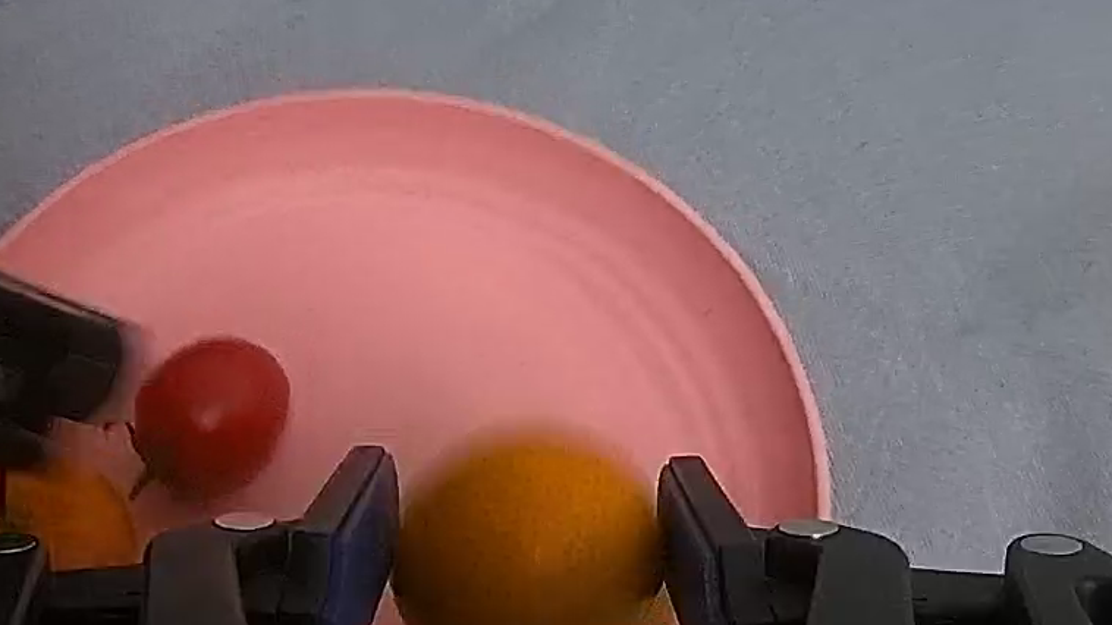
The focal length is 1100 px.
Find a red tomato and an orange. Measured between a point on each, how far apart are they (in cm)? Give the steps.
Red tomato: pixel (210, 412), depth ≈ 21.7 cm
Orange: pixel (527, 558), depth ≈ 11.8 cm
Difference in the image plane ≈ 6.6 cm
Depth difference = 21.7 − 11.8 = 9.9 cm
Distance = √(difference in the image plane² + depth difference²) = √(6.6² + 9.9²) = 11.9 cm
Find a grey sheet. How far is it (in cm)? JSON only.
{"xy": [1024, 181], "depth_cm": 29.6}
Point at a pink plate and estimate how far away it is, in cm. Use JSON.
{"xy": [446, 273], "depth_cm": 26.1}
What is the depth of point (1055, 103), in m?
0.315
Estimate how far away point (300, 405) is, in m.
0.240
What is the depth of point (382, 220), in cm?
26.9
